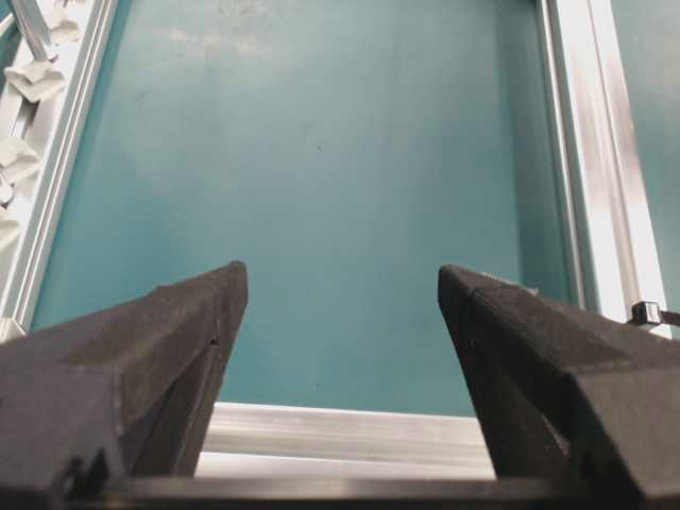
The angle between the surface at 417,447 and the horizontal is 18°.
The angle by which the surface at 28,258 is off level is 78°.
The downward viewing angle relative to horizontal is 63°.
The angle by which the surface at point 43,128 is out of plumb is 90°.
